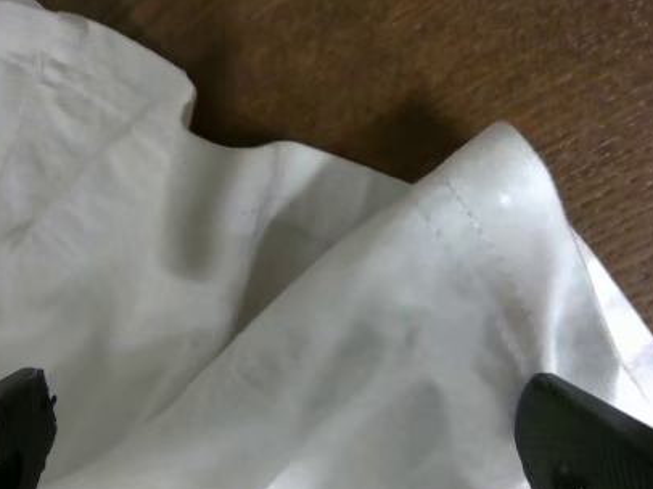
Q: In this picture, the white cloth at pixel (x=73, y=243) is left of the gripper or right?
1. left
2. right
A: 1
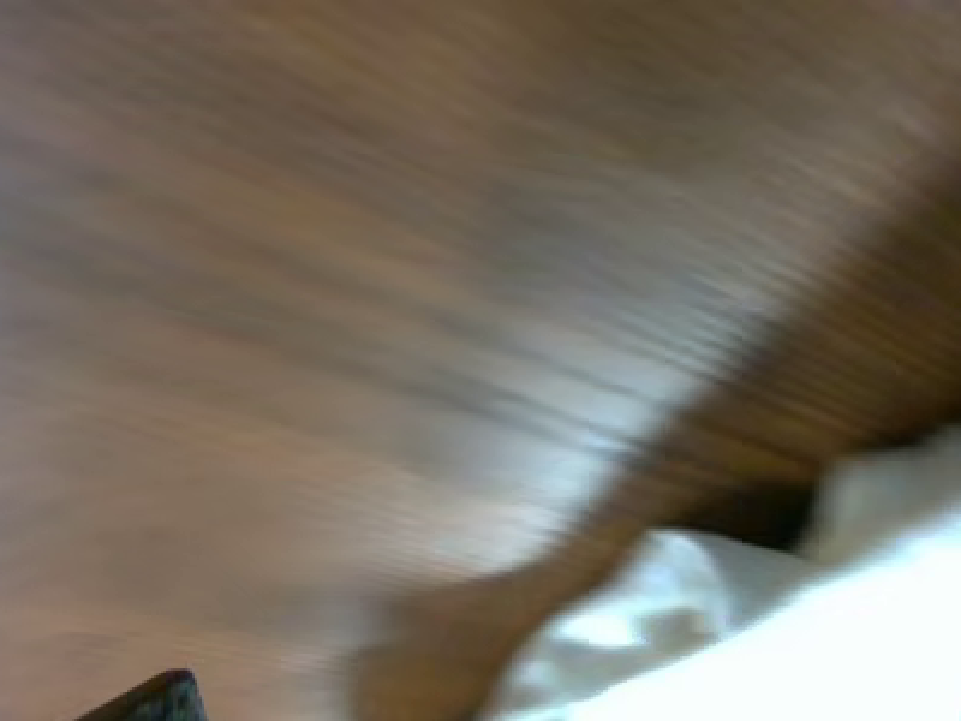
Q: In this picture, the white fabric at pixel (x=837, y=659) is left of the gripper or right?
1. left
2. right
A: 2
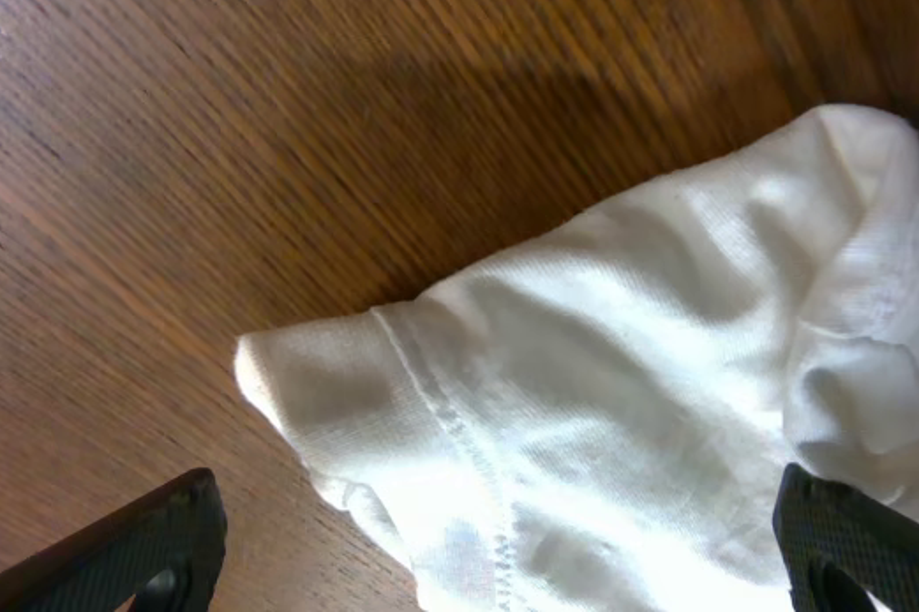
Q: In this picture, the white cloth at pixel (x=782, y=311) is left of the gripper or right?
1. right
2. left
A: 1
